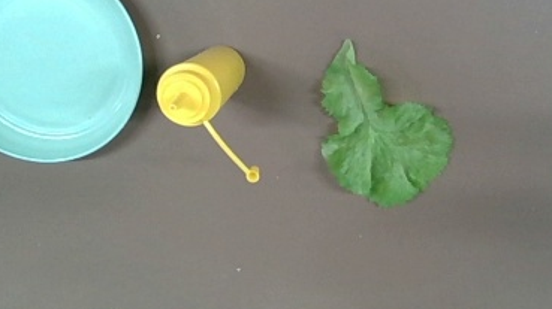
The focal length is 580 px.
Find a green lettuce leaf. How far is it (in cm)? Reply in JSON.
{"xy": [385, 153], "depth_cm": 57.2}
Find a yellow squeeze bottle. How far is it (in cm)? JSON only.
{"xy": [196, 87], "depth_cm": 41.1}
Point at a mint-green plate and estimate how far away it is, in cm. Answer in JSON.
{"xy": [33, 42], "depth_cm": 55.0}
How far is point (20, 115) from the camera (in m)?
0.566
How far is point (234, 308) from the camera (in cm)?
62.5
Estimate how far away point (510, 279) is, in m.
0.617
